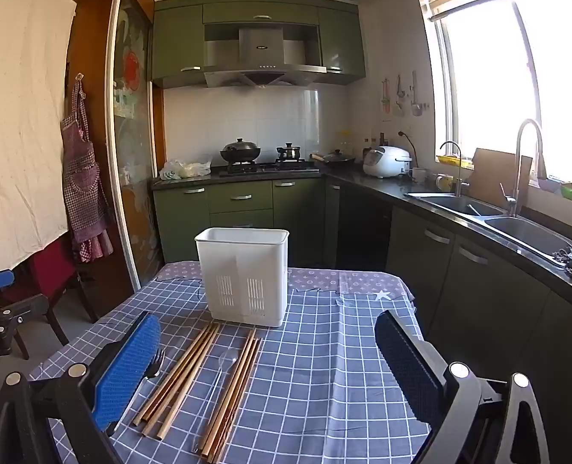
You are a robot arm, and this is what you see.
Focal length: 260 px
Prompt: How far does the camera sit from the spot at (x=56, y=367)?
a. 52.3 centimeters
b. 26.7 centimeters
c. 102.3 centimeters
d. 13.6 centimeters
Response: b

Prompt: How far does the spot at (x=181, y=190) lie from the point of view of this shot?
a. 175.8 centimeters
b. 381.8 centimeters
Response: a

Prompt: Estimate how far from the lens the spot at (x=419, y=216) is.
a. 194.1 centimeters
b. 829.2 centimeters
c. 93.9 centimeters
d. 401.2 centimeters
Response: c

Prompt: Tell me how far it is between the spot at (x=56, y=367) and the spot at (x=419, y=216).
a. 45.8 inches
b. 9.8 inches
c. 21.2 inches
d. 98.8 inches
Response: a

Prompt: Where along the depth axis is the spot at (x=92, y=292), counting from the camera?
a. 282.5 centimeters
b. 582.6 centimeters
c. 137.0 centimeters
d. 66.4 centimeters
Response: c

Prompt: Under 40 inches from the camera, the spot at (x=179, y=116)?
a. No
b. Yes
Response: a

